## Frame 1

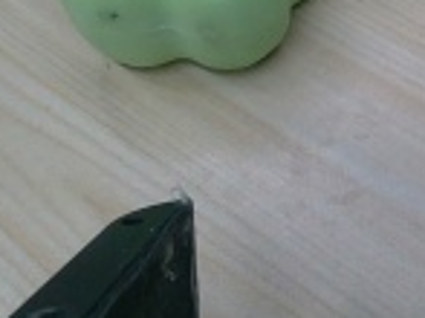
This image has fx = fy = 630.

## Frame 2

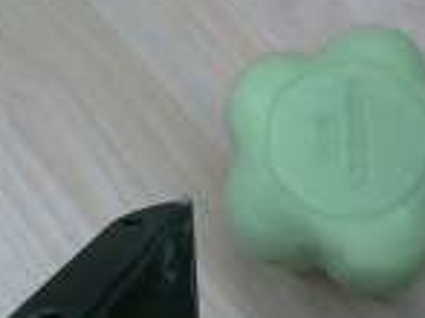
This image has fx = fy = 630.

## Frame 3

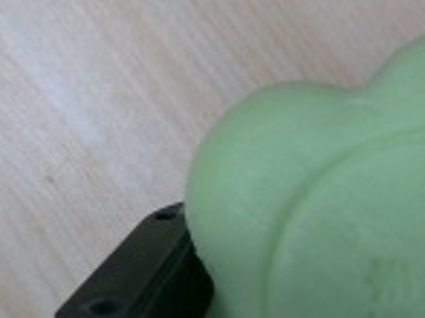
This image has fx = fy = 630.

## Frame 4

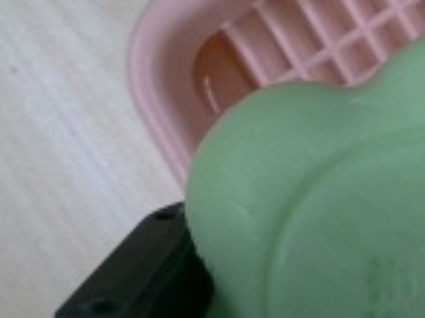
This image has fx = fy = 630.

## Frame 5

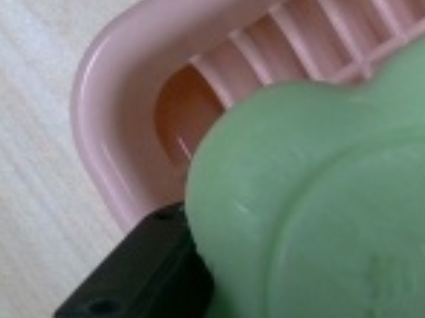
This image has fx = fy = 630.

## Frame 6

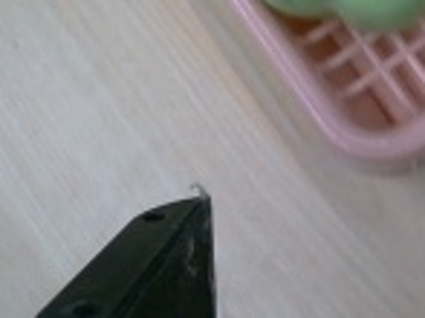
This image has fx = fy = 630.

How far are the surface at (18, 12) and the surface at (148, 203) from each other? 7.9 cm.
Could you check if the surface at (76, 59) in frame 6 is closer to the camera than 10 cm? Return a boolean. False
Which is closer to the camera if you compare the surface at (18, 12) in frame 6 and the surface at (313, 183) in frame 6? The surface at (313, 183) in frame 6.
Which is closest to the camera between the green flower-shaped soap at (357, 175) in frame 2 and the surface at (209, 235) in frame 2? The green flower-shaped soap at (357, 175) in frame 2.
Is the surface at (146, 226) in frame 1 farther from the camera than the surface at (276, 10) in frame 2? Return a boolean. False
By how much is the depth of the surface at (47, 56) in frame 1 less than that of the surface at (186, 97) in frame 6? 3.5 cm.
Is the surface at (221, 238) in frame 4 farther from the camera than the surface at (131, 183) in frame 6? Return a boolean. False
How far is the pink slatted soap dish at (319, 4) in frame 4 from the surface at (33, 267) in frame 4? 10.8 cm.
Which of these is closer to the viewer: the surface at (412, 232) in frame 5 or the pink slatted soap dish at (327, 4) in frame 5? The surface at (412, 232) in frame 5.
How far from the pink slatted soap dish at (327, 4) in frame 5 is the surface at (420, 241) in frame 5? 6.3 cm.
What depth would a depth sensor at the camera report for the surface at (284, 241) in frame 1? 13.5 cm.
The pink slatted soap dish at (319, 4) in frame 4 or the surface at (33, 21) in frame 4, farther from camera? The surface at (33, 21) in frame 4.
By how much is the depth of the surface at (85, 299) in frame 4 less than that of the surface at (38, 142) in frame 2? 12.2 cm.
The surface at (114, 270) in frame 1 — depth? 7.6 cm.
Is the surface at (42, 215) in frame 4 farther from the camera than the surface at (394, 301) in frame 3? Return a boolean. True
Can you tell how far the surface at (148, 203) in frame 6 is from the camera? 21.4 cm.
